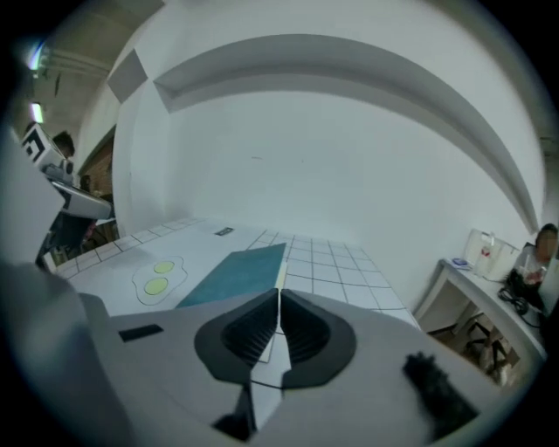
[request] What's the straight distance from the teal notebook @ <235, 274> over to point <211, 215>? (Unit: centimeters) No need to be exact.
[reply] 42 centimetres
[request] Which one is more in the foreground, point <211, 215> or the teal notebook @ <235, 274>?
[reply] the teal notebook @ <235, 274>
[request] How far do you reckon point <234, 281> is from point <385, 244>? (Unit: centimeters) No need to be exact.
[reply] 58 centimetres
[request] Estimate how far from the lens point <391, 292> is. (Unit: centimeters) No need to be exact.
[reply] 23 centimetres
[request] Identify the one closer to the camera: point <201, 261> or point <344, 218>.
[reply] point <201, 261>
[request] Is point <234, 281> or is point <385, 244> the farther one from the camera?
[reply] point <385, 244>
